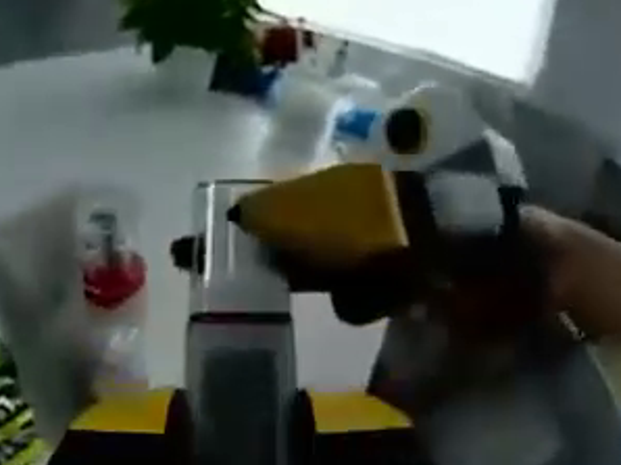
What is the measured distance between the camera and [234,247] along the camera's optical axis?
0.127 meters

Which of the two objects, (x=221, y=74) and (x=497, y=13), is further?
(x=497, y=13)

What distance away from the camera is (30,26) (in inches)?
92.22

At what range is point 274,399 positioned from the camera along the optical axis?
107 mm

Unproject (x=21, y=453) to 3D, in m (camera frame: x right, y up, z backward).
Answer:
(-0.177, -0.150, -0.215)

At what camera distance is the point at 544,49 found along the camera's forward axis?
6.057 ft

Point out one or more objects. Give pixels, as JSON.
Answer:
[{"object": "clear bottle", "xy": [240, 397]}]

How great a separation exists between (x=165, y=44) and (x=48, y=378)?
85.4 cm

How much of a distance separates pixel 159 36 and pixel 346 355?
797mm

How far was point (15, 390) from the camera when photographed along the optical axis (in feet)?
0.825

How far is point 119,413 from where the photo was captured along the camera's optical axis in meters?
0.090

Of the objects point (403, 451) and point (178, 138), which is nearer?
point (403, 451)

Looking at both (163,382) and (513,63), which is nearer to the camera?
(163,382)

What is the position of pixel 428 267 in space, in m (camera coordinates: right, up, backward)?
(0.038, -0.011, -0.138)

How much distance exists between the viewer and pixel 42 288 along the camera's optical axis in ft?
0.515

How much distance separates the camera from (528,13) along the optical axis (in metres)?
1.840

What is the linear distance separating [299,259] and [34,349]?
0.421ft

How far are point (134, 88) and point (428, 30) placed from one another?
161.8cm
